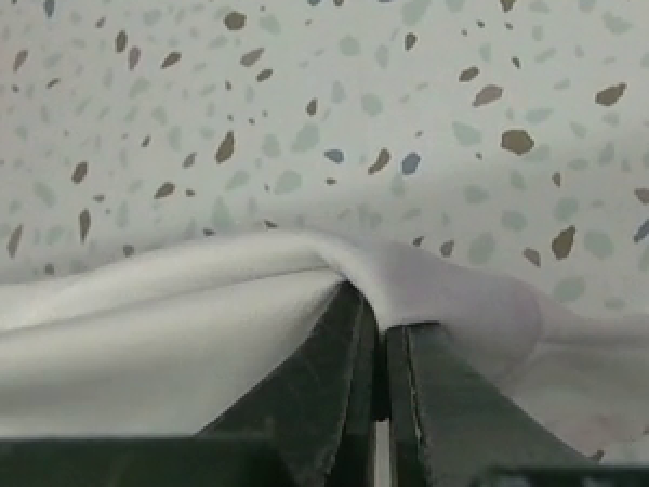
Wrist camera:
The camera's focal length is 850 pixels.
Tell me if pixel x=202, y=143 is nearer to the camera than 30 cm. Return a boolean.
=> False
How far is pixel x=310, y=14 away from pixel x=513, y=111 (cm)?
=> About 17.9 cm.
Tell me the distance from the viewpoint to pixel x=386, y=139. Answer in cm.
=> About 55.6 cm.
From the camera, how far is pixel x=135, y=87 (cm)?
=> About 67.9 cm.
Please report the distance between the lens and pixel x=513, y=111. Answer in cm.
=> About 51.5 cm.
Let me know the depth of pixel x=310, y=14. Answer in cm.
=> About 60.9 cm.
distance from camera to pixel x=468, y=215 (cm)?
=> About 51.6 cm.
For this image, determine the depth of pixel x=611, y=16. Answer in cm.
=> About 49.7 cm.
